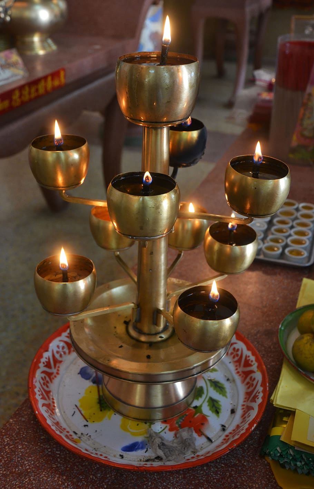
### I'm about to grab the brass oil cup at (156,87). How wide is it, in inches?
3.8 in.

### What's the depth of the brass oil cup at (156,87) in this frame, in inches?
33.1 in.

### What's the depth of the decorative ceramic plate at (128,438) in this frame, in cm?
105.9 cm.

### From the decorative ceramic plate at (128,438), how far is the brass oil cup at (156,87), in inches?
20.2 in.

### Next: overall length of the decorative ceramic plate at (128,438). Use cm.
34.8 cm.

